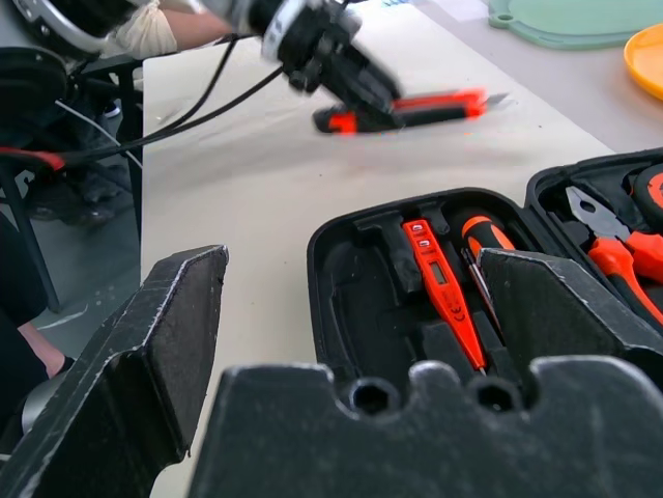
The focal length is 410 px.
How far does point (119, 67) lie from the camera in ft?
2.987

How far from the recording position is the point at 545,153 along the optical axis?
33.9 centimetres

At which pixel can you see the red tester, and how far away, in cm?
[441, 291], 23.1 cm

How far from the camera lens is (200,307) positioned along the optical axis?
8.0 centimetres

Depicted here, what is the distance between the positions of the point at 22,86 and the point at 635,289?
407 millimetres

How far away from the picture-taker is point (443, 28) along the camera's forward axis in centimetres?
53.6

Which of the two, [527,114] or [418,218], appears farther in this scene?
[527,114]

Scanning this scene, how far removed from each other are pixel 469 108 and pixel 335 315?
8.38 inches

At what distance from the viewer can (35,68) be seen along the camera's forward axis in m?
0.281

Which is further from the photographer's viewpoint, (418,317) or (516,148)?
(516,148)

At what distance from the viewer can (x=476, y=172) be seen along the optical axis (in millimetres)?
331

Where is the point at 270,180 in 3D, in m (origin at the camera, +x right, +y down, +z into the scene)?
(-0.048, -0.056, 0.353)

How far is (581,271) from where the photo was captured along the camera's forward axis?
7.3 cm

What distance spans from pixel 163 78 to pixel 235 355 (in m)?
0.419

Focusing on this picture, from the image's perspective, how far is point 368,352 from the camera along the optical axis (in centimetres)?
22.9

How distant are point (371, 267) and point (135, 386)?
0.706 ft

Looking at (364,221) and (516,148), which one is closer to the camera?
(364,221)

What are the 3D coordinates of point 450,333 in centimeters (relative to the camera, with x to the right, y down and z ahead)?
(6.4, 4.6, 21.4)
